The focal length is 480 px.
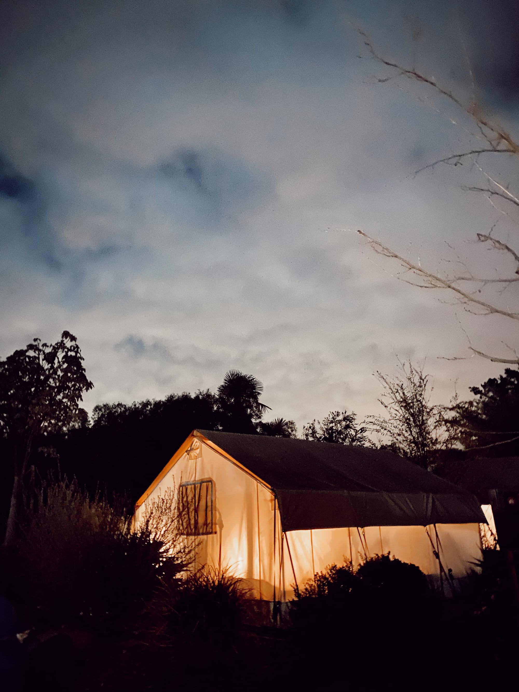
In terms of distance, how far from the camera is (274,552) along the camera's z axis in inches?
307

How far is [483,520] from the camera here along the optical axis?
11555 mm

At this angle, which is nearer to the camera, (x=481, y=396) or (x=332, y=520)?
(x=332, y=520)

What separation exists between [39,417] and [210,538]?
10515 millimetres

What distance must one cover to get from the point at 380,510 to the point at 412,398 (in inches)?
358

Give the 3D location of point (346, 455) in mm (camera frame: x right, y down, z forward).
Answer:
(2081, 2624, 11570)

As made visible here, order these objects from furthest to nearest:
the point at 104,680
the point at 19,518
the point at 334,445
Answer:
the point at 19,518
the point at 334,445
the point at 104,680

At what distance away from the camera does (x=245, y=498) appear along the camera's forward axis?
28.9 ft

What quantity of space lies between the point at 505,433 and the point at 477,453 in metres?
22.5

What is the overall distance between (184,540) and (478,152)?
7.98 m

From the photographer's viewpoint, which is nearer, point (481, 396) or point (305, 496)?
point (305, 496)

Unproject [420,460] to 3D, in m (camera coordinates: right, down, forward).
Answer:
(5.66, 4.04, 17.02)

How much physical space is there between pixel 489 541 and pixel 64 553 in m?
11.4

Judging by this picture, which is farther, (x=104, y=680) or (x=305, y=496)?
(x=305, y=496)

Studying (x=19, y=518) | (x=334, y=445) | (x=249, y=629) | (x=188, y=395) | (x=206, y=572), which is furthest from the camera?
(x=188, y=395)

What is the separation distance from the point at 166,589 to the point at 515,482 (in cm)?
2277

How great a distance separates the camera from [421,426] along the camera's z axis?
1725cm

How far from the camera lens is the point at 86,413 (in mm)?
17359

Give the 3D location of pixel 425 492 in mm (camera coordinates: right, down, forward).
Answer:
(3608, 3172, 10508)

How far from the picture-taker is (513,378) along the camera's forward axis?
39938 millimetres

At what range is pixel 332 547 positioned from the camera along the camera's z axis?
8938 mm

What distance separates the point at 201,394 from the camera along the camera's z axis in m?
24.7

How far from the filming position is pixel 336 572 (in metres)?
6.67
